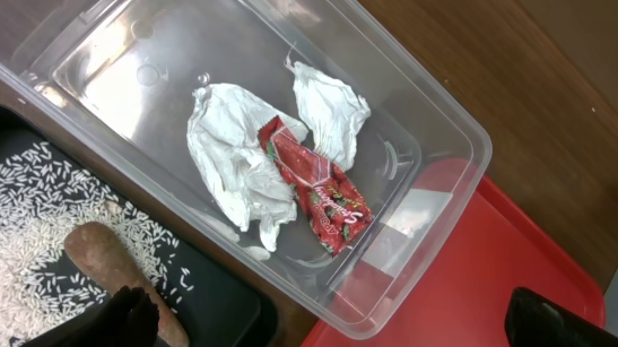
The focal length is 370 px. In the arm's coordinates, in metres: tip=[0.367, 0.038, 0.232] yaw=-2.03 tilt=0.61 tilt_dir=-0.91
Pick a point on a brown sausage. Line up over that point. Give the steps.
Brown sausage: pixel (96, 250)
Spot straight below the gripper: (249, 237)
Error right in the picture ≈ -0.112 m
Error up in the picture ≈ -0.006 m
Picture right, in the arm's axes = (cos(yaw), sin(yaw)) = (cos(-2.03), sin(-2.03)) = (-0.443, -0.896)
Picture up, in the arm's axes = (-sin(yaw), cos(yaw)) = (0.896, -0.443)
Move = error right × picture right + error up × picture up = -0.112 × (-0.443, -0.896) + (-0.006) × (0.896, -0.443) = (0.044, 0.103) m
Goal = tip + move = (0.367, 0.038) + (0.044, 0.103) = (0.411, 0.141) m
Length of the move = √(0.044² + 0.103²) = 0.112 m
Lined up before moving (within 0.02 m)? 0.112 ≥ 0.02, so no
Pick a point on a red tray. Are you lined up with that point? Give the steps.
Red tray: pixel (440, 340)
Spot straight below the gripper: (249, 237)
Error right in the picture ≈ 0.196 m
Error up in the picture ≈ -0.108 m
Picture right, in the arm's axes = (cos(yaw), sin(yaw)) = (cos(-2.03), sin(-2.03)) = (-0.443, -0.896)
Picture up, in the arm's axes = (-sin(yaw), cos(yaw)) = (0.896, -0.443)
Move = error right × picture right + error up × picture up = 0.196 × (-0.443, -0.896) + (-0.108) × (0.896, -0.443) = (-0.184, -0.128) m
Goal = tip + move = (0.367, 0.038) + (-0.184, -0.128) = (0.183, -0.090) m
Length of the move = √((-0.184)² + (-0.128)²) = 0.224 m
Lined up (within 0.02 m)? 0.224 ≥ 0.02, so no
